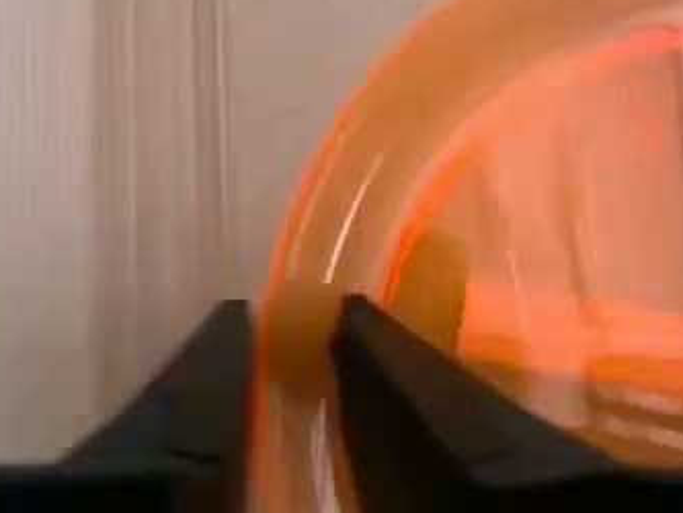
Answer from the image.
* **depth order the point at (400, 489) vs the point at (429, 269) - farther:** the point at (429, 269)
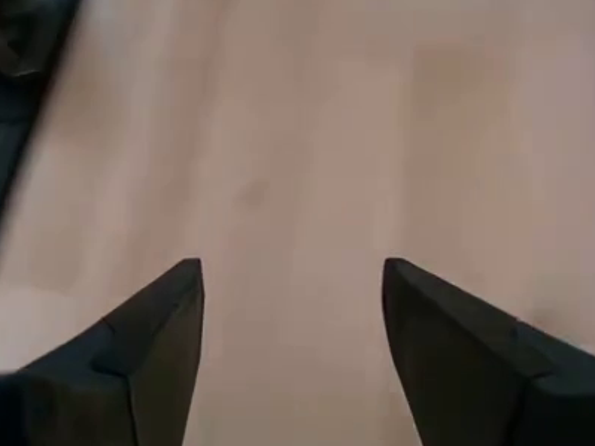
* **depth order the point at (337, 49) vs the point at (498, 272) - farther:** the point at (337, 49)
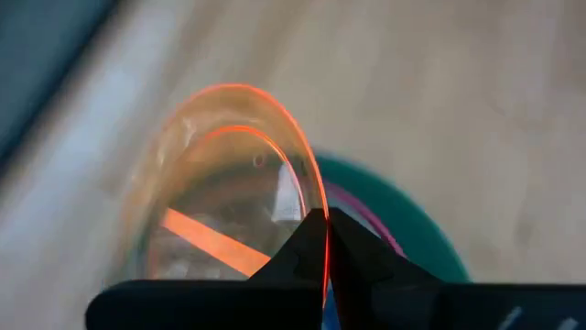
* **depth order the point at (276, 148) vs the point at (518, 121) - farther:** the point at (518, 121)
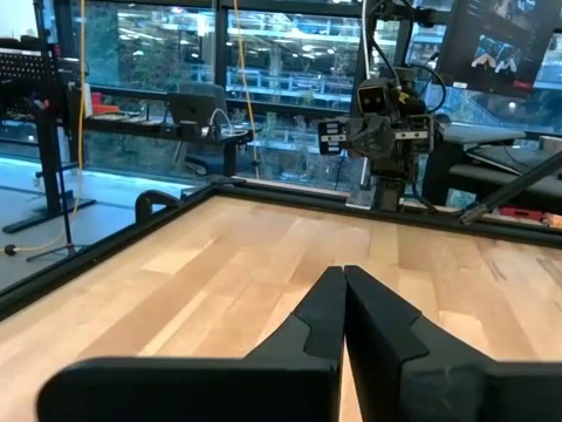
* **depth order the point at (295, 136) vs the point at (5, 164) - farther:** the point at (5, 164)
